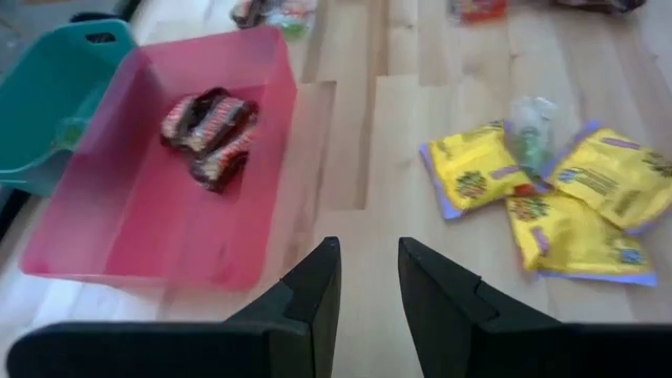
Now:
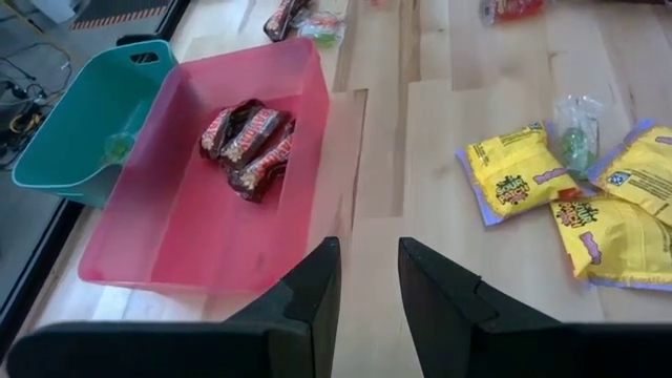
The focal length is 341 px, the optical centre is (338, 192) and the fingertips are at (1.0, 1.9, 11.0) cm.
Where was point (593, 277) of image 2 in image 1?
[542, 268]
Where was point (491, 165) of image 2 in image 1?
[453, 160]
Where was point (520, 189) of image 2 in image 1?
[478, 184]
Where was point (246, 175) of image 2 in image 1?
[208, 165]
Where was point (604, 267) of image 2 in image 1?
[551, 259]
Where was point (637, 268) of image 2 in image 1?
[580, 259]
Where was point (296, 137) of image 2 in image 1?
[261, 127]
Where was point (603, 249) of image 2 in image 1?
[551, 242]
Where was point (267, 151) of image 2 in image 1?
[230, 141]
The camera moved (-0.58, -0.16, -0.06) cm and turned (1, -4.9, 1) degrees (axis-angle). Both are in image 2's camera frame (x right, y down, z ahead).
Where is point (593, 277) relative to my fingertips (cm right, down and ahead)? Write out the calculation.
Same point in image 1: (542, 268)
Lens distortion: small
Without the rotation = (542, 268) rotated by (-1, 4.9, -1) degrees = (586, 275)
Parallax in x = 586 - 593 = -7 px, too small to triangulate
Estimated depth ≈ 22.2 cm
Right of the camera ≈ 16.8 cm
Down from the camera ≈ 5.6 cm
From the fingertips = (right, down, depth) - fingertips = (16.8, 5.6, 22.2) - (1.0, 1.9, 11.0) = (15.8, 3.7, 11.2) cm
Would the fingertips close on that exact spot? no
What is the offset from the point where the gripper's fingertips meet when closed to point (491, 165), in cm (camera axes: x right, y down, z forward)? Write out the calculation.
Same point in image 1: (453, 160)
Lens distortion: small
Without the rotation = (453, 160) rotated by (-1, 4.9, -1) degrees = (486, 163)
Parallax in x = 486 - 491 = -5 px, too small to triangulate
Estimated depth ≈ 27.3 cm
Right of the camera = (x - centre x) × depth / focal length = (491 - 338) × 27.3 / 341 = 12.2 cm
Down from the camera = (y - centre y) × depth / focal length = (165 - 192) × 27.3 / 341 = -2.2 cm
From the fingertips = (right, down, depth) - fingertips = (12.2, -2.2, 27.3) - (1.0, 1.9, 11.0) = (11.2, -4.1, 16.3) cm
Would the fingertips close on that exact spot? no
